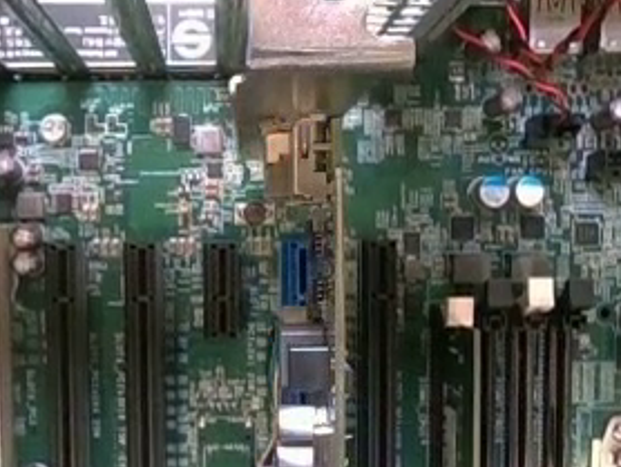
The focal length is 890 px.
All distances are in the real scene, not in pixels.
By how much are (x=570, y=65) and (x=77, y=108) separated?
0.420ft

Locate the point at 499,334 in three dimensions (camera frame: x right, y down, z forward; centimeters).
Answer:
(4.9, 2.7, 23.5)

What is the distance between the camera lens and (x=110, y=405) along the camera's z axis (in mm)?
227

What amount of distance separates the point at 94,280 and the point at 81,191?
0.023 metres

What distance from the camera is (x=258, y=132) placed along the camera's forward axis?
21.3 cm

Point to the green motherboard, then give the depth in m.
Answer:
[168,199], 0.229 m

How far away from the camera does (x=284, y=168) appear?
208 mm

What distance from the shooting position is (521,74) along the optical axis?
0.219 m

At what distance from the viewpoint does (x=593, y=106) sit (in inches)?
9.45

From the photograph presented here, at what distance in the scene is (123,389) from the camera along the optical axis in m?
0.227

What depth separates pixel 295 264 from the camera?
0.223 m

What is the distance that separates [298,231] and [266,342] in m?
0.030

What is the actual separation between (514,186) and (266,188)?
65mm

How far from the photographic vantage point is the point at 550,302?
8.74 inches

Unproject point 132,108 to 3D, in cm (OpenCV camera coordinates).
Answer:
(-4.6, -3.2, 22.9)
